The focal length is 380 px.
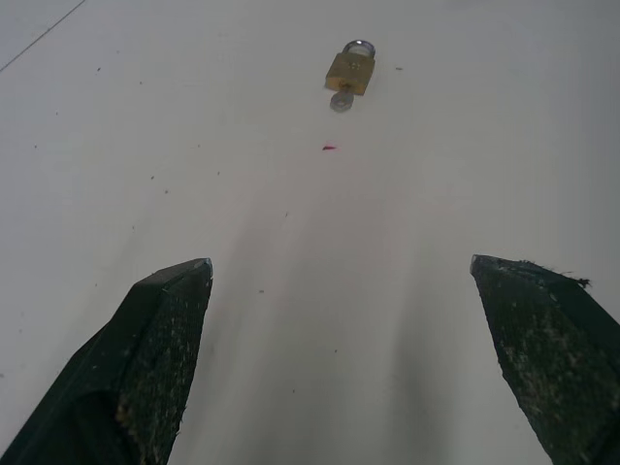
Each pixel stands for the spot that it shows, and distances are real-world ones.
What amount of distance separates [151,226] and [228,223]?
0.04 m

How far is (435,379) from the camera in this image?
139mm

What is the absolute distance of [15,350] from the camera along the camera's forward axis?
14.5 centimetres

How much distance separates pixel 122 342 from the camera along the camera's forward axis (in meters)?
0.06

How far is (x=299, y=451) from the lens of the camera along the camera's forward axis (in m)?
0.13

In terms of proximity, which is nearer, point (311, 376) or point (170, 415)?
point (170, 415)

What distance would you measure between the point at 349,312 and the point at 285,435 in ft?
0.17

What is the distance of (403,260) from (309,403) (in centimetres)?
6.9

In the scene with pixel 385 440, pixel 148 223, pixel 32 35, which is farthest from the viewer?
pixel 32 35

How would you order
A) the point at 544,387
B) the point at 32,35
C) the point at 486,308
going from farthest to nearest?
the point at 32,35 → the point at 486,308 → the point at 544,387

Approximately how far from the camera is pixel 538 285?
7.4 centimetres

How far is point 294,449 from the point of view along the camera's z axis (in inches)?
5.02

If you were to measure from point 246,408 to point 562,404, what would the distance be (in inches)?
3.91

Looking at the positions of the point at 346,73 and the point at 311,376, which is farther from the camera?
the point at 346,73

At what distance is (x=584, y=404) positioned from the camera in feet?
0.21

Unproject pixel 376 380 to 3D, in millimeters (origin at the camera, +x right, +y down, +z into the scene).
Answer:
(25, 54, 140)

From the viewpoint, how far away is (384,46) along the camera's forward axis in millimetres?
229

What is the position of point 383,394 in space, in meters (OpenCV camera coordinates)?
(0.027, 0.059, 0.137)

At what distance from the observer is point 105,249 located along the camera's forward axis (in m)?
0.17

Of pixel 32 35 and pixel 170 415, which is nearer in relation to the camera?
pixel 170 415

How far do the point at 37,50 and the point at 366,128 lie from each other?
0.21m

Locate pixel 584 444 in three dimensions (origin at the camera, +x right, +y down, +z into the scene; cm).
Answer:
(4.6, 3.5, 6.3)

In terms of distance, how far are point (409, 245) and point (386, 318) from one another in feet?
0.12
